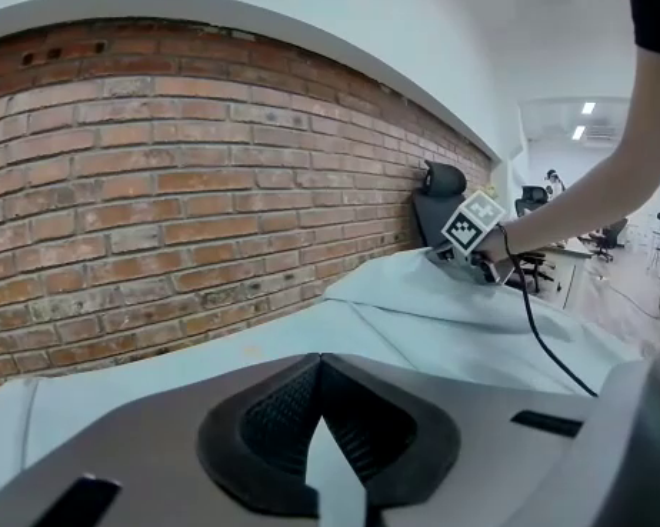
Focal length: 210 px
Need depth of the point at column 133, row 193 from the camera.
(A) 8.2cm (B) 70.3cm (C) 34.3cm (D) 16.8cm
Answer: C
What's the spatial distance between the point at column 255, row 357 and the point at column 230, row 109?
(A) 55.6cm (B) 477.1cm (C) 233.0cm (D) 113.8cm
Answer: A
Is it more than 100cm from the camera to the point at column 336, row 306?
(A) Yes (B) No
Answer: B
